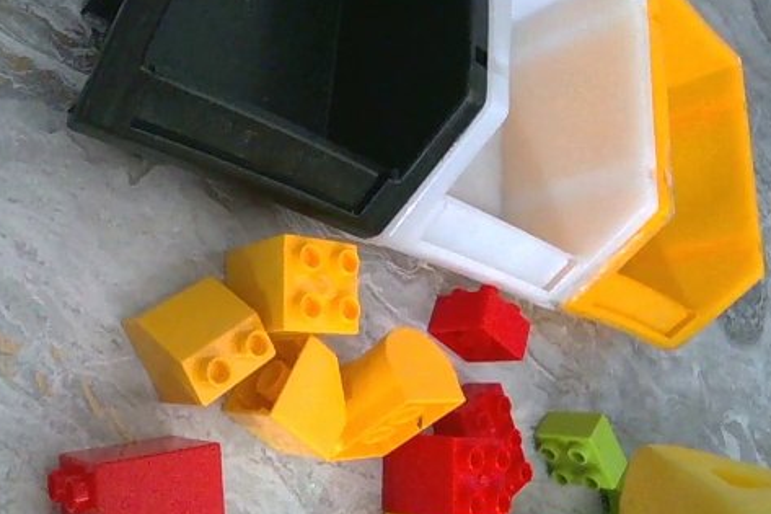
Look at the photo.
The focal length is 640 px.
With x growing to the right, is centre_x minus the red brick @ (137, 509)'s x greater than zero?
yes
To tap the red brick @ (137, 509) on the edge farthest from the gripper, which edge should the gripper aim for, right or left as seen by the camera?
left
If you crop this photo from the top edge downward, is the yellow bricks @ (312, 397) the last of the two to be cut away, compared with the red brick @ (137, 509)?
no
